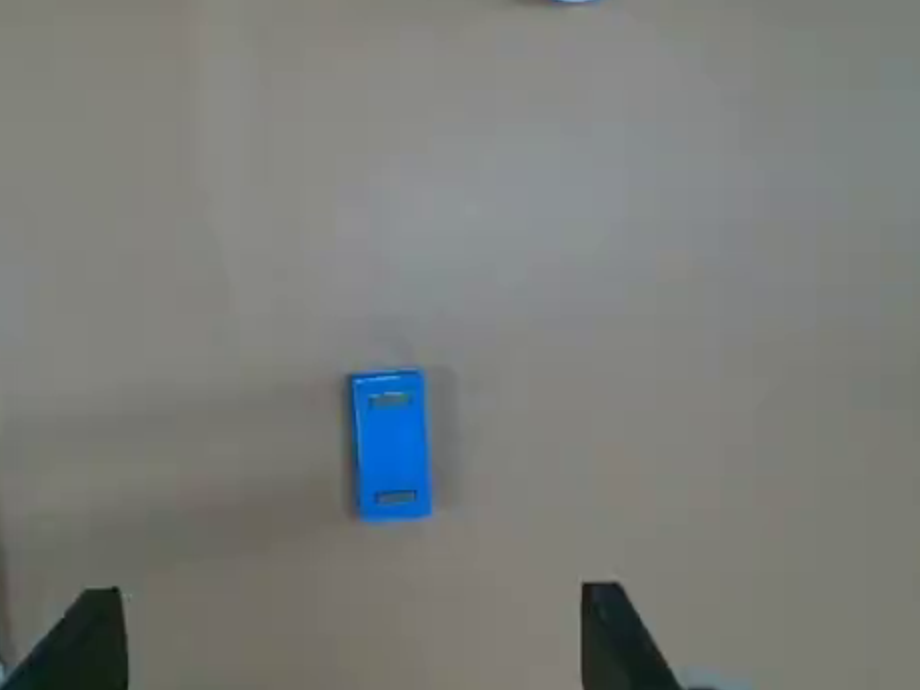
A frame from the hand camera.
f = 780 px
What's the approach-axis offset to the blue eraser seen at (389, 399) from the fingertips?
402 mm
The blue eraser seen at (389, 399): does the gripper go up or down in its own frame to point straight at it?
down
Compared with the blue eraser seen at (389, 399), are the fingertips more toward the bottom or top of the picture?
bottom
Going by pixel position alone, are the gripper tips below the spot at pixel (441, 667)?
no
